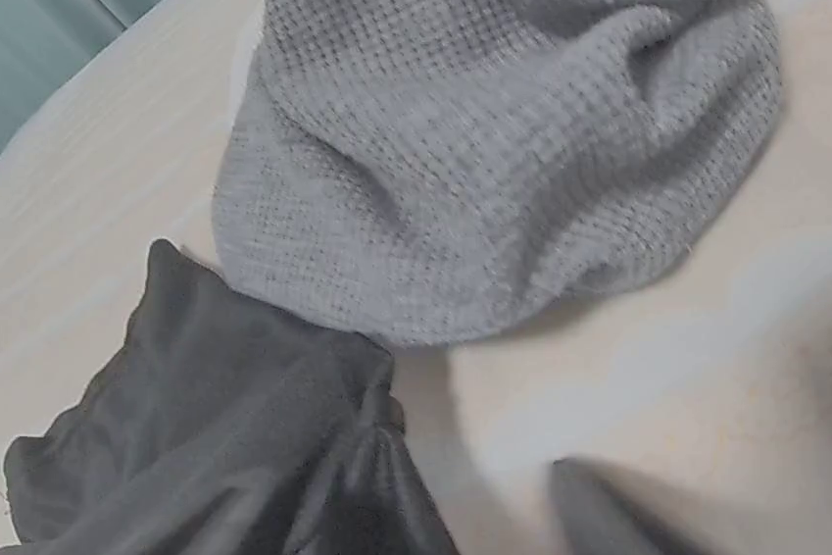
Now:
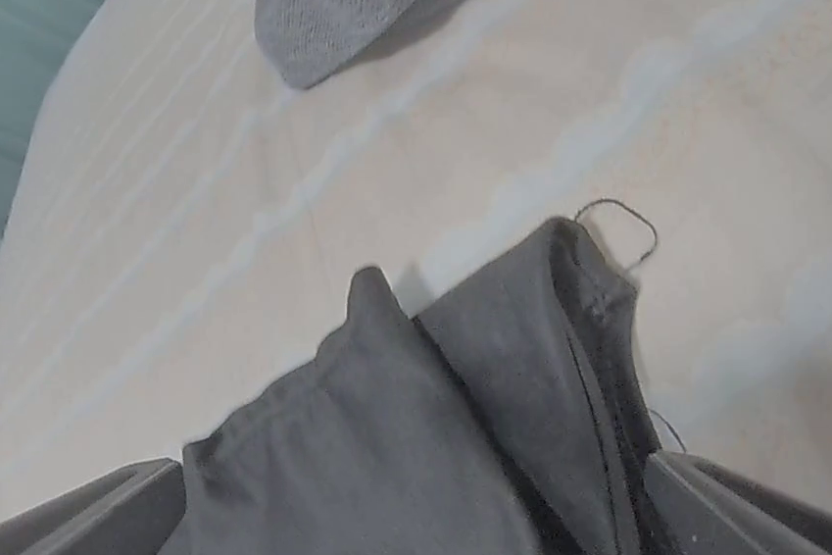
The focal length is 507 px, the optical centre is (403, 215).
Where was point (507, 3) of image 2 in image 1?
[709, 341]
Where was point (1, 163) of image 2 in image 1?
out of view
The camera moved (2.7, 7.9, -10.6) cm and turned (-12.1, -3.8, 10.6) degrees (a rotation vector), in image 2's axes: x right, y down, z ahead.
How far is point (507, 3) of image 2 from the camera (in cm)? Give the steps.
Same point in image 1: (709, 341)
Lens distortion: too large to triangulate
Depth by eye ≈ 19.3 cm
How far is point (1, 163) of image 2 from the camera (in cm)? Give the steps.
Same point in image 1: out of view, so can't triangulate
Depth by eye ≈ 188.2 cm
